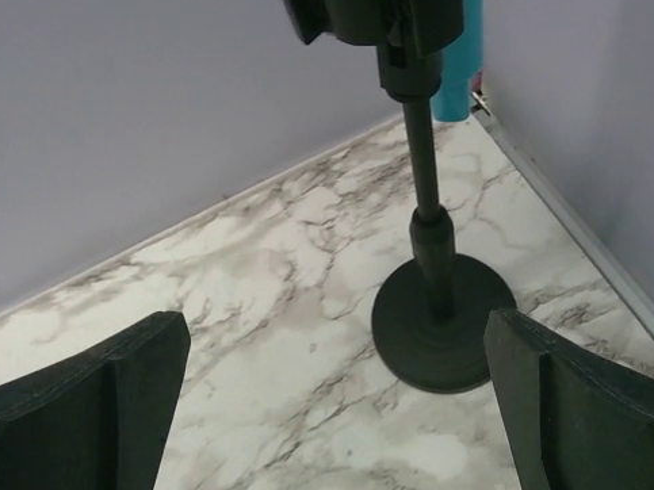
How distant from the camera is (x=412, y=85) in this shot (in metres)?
0.186

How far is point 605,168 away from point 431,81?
0.889ft

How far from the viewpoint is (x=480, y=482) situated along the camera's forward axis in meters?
0.342

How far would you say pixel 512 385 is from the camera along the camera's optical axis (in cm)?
12.3

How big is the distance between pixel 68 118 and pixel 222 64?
0.389 feet

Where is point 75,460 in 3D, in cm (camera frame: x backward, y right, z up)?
(-9.1, -4.3, -3.7)

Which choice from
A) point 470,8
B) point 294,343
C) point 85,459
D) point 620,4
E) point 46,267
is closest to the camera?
point 85,459

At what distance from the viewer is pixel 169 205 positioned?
1.641ft

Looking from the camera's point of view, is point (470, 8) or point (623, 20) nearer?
point (470, 8)

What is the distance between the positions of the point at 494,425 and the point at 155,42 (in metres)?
0.355

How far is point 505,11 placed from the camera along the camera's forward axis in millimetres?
427

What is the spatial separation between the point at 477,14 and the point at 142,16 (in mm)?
247

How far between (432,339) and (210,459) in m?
0.186

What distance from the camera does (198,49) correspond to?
1.290 ft

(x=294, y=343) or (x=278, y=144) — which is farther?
(x=278, y=144)

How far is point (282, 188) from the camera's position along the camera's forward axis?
1.649ft

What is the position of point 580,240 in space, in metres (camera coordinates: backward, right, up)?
(-0.415, 0.204, 0.004)

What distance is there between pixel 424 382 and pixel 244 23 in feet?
0.949

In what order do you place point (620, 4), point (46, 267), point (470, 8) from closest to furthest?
1. point (470, 8)
2. point (620, 4)
3. point (46, 267)

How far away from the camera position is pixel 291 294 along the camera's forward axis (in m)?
0.445

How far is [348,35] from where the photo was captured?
0.142 metres

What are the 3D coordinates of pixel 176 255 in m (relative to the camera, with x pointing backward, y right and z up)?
(-0.494, -0.137, -0.009)

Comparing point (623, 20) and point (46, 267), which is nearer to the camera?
point (623, 20)
